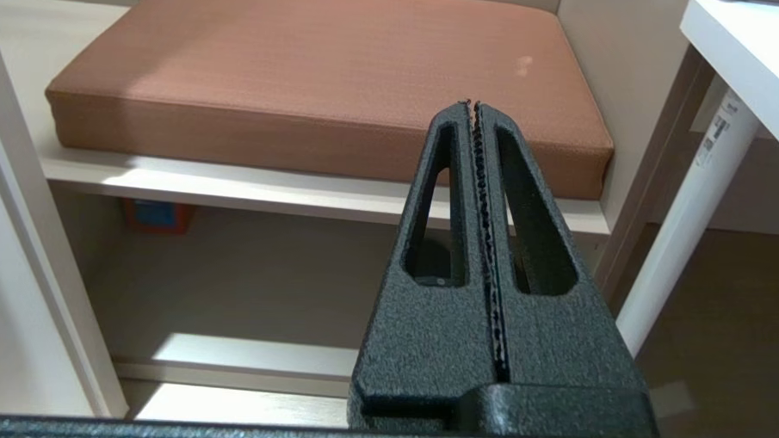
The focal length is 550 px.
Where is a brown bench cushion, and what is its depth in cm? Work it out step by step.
Pixel: (263, 71)
Edges: (82, 52), (594, 105)
Apparent size = √((594 - 82)² + (105 - 52)²) = 515 px
Physical size ≈ 66.4 cm
Depth = focal length × physical size / apparent size = 550 × 66.4 / 515 = 70.9 cm
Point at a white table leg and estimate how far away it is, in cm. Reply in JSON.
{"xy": [730, 133], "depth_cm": 49.5}
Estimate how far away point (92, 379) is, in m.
0.739
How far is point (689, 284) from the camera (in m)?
1.174
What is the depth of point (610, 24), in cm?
73.5
